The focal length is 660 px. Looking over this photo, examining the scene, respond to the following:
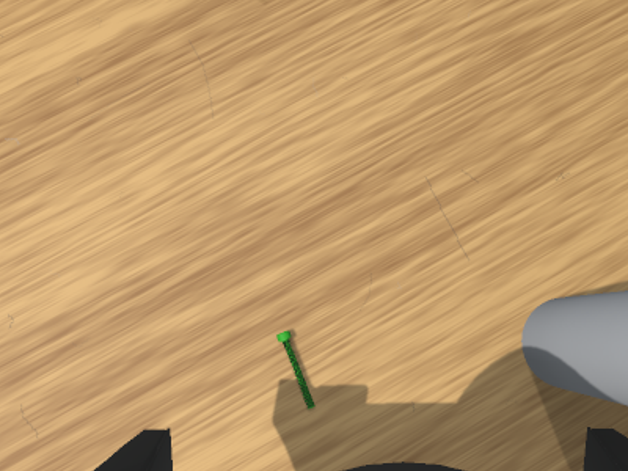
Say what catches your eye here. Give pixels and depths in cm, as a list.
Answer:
- bolt [295,366]: 21.9 cm

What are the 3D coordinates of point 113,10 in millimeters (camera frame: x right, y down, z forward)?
(-71, -80, 238)

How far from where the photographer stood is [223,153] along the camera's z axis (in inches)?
9.12

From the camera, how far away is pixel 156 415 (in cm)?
22.0

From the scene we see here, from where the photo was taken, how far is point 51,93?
0.769ft

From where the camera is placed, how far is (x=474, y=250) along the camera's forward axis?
0.227 m

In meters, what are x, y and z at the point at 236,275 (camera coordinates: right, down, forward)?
(-0.026, 0.014, 0.226)

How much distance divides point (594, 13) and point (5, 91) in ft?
0.697

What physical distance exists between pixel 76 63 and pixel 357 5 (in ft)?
0.334

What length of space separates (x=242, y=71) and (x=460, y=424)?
143 mm

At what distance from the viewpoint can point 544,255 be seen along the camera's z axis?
0.745 ft

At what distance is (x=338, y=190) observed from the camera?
9.05 inches

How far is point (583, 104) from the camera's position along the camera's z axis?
0.234 m

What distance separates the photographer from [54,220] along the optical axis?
229mm
